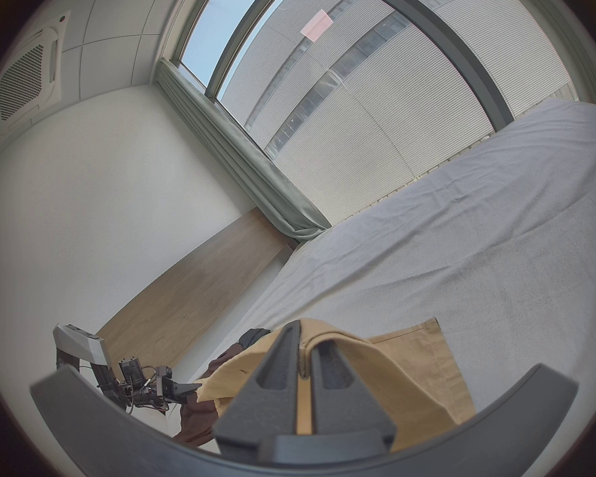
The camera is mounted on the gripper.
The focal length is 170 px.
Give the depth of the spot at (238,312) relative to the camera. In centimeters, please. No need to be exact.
about 101 cm
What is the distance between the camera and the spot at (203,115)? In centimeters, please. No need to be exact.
about 113 cm
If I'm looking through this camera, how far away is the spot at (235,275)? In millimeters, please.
about 1046 mm
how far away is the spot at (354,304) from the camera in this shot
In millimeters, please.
about 406 mm
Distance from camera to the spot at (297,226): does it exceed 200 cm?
no
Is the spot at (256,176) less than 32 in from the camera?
no
